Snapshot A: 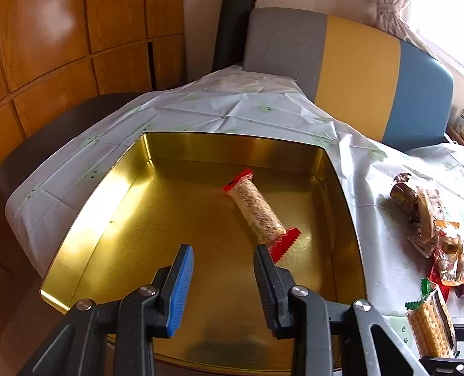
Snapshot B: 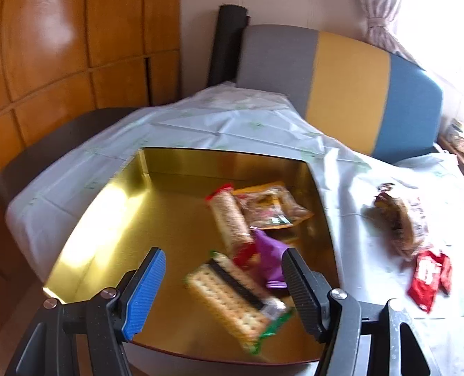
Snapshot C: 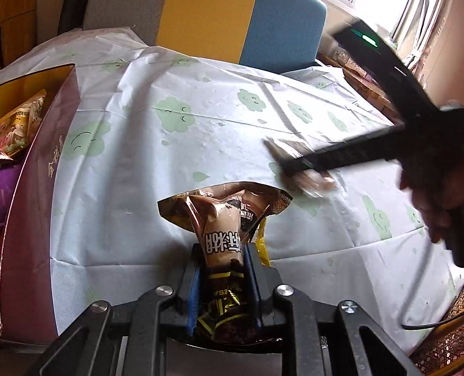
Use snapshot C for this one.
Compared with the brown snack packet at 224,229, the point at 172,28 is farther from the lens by 588 mm.
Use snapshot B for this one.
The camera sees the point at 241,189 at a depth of 309 mm.
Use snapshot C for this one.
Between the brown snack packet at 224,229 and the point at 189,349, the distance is 72 mm.
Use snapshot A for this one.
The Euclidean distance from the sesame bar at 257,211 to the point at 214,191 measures 85 mm.
